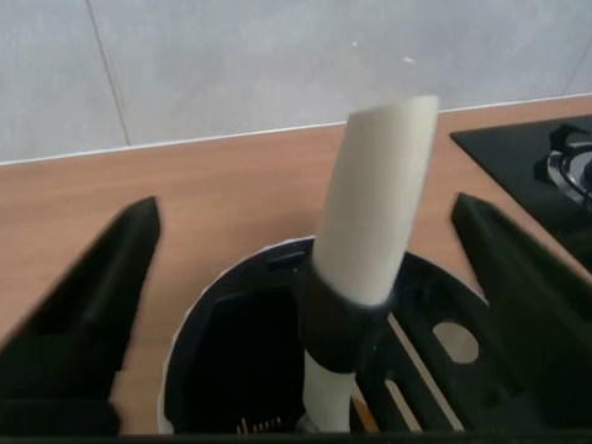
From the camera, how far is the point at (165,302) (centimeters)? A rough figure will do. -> 40 cm
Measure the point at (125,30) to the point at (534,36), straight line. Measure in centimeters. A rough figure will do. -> 69 cm
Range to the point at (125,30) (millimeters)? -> 533 mm
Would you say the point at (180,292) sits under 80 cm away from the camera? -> yes
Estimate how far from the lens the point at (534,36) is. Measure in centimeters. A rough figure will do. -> 72 cm
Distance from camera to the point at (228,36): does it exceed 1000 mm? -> no
